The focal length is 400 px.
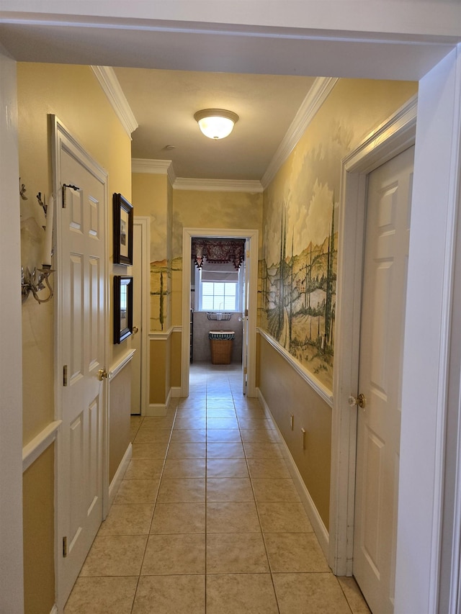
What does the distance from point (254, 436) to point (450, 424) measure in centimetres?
312

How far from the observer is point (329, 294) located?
2195mm

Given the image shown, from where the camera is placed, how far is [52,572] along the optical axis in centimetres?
164

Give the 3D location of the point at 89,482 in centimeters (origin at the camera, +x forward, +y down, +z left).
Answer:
(212, 93, 74)

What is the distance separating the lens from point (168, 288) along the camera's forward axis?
4520 millimetres

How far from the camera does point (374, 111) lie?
1.63 meters

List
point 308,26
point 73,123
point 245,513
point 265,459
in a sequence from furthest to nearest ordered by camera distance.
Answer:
point 265,459 > point 245,513 > point 73,123 > point 308,26

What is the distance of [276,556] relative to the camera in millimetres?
2166

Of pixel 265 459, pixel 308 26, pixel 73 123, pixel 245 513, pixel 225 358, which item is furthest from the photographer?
pixel 225 358

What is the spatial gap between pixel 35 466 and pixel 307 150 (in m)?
2.41

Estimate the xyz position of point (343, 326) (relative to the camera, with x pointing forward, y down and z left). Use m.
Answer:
(1.94, 0.09, -0.55)

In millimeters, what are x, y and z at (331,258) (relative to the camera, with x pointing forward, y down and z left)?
(2176, -266, -549)

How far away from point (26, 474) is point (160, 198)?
3.39 meters

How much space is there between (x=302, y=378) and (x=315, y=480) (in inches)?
25.1

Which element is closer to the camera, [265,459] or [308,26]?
[308,26]

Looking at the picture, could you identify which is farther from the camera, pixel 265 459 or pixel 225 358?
pixel 225 358

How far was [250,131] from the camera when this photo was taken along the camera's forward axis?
3.26m

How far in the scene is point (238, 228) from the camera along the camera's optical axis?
4941 millimetres

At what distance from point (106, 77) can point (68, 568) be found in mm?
2526

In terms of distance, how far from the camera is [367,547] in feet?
6.06

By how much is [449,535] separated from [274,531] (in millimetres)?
1733

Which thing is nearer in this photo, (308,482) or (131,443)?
(308,482)

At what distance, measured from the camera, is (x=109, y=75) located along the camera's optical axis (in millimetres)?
2291
